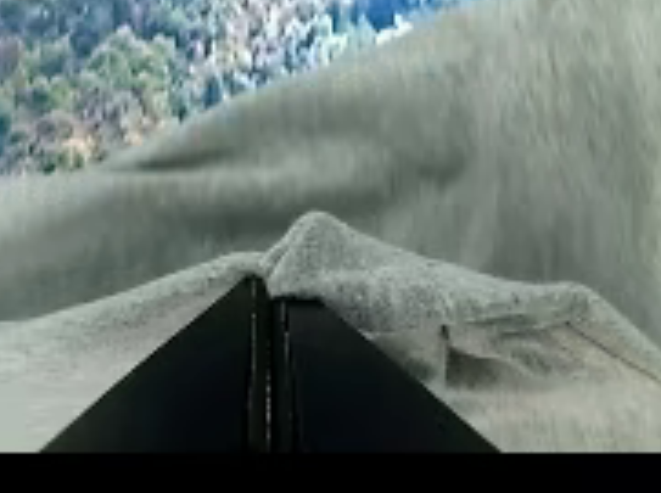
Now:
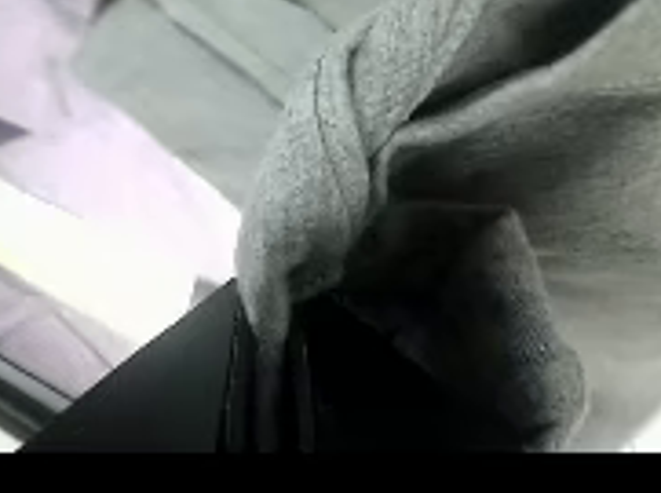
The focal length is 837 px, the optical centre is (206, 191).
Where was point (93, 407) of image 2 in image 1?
on the gripper
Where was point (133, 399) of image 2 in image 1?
on the gripper
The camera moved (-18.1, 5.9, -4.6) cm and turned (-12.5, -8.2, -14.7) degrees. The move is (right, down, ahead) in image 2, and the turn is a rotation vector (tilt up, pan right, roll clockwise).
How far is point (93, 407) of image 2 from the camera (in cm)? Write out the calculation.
In image 1: it moves with the camera, so can't triangulate
Depth by eye ≈ 11.9 cm
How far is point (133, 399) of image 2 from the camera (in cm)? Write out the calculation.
In image 1: it moves with the camera, so can't triangulate
Depth by eye ≈ 11.7 cm
